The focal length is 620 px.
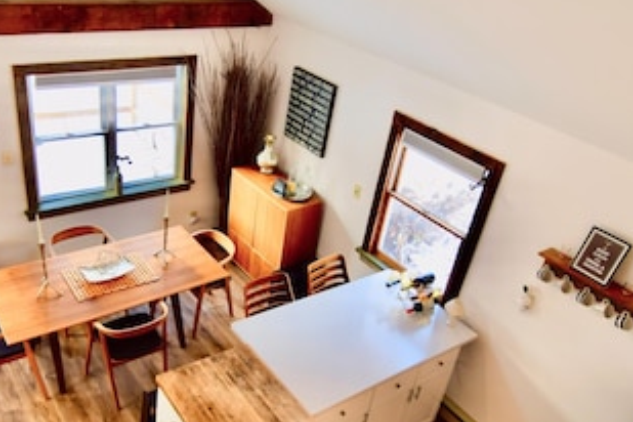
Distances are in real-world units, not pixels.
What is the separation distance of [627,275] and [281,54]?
10.8 feet

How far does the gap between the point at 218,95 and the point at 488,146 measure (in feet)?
8.34

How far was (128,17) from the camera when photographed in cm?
462

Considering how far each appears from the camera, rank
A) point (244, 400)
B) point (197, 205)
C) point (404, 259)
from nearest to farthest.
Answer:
1. point (244, 400)
2. point (404, 259)
3. point (197, 205)

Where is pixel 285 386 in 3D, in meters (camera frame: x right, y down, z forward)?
(-0.18, 0.97, 3.38)

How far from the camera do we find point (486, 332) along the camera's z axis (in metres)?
4.17

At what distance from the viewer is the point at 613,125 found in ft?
9.66

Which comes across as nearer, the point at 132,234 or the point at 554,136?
the point at 554,136

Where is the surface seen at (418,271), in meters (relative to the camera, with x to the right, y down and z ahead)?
(0.74, 0.45, 4.59)

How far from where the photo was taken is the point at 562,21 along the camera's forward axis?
2263mm

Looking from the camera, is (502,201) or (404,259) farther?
(404,259)

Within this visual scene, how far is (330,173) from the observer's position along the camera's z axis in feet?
17.1

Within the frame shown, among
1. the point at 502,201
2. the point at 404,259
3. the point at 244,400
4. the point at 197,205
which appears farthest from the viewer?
the point at 197,205

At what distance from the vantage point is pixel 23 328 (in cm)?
372

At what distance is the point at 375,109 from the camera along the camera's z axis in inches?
184

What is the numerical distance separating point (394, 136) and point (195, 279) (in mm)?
1779

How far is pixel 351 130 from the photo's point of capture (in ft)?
16.1

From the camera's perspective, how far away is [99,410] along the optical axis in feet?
13.6

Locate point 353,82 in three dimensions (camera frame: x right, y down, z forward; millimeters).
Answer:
(270, -984, 4805)

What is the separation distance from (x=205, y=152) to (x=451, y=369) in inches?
116

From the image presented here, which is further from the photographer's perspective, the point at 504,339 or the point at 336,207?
the point at 336,207

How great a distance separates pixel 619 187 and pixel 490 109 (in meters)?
0.88

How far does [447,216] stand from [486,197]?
1.29ft
